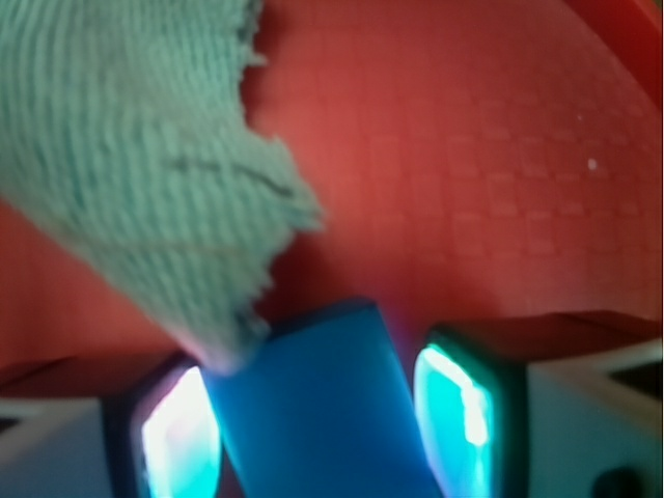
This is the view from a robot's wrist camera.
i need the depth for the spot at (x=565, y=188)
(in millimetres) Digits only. 73
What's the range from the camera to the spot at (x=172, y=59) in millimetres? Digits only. 52
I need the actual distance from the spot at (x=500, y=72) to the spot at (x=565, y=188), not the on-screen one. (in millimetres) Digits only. 30
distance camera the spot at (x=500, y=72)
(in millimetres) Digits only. 73
